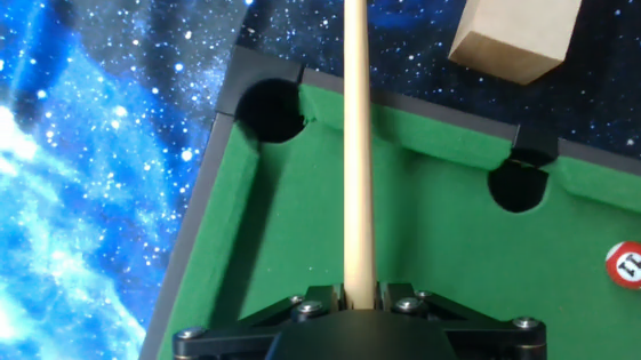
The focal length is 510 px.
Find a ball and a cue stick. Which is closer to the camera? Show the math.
Ball: pixel (631, 264), depth ≈ 27.0 cm
Cue stick: pixel (359, 264), depth ≈ 17.1 cm
Comparison: 17.1 < 27.0
Closer to the camera: cue stick
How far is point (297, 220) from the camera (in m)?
0.28
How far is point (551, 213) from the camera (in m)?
0.29
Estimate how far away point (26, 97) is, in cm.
33.2
